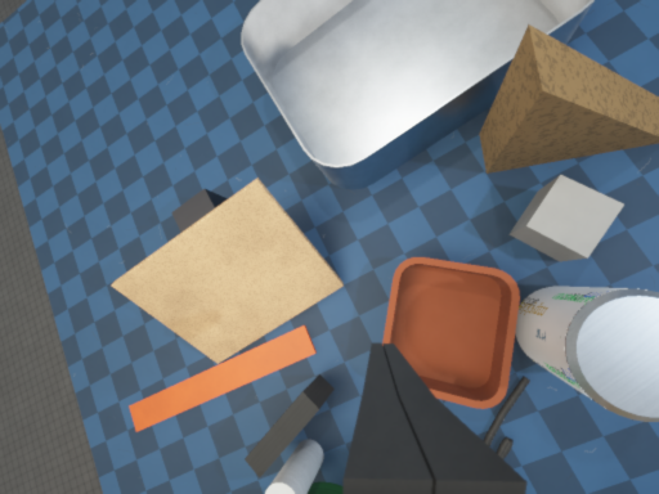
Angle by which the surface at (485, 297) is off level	0 deg
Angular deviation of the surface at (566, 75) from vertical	46 deg
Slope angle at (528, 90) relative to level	90 deg
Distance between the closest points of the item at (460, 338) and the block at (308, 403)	6 cm
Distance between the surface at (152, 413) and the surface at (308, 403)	22 cm
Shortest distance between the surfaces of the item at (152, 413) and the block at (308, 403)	2 cm
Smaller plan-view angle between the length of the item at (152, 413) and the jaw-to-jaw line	25 deg
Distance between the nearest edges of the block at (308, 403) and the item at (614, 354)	18 cm
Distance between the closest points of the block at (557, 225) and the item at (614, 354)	2 cm
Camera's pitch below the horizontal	74 deg
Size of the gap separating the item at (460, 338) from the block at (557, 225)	4 cm
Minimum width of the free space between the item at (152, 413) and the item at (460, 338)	7 cm
